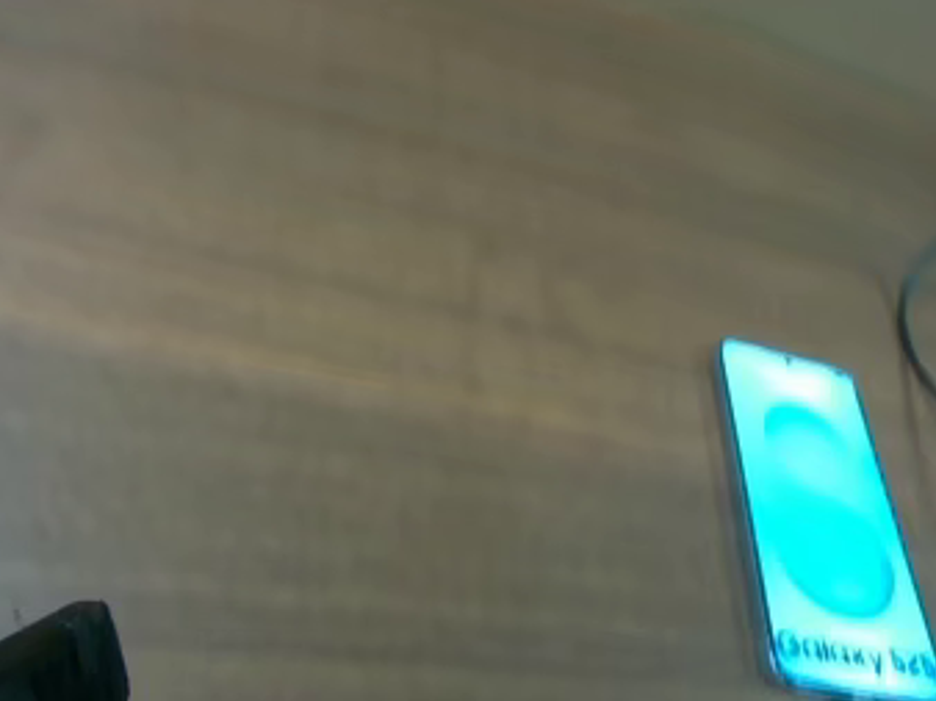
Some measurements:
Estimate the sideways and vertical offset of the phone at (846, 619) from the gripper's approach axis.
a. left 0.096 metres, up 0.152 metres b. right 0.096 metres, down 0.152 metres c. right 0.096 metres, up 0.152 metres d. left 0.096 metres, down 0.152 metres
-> b. right 0.096 metres, down 0.152 metres
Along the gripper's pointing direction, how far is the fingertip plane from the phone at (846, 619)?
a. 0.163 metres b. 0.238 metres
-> a. 0.163 metres
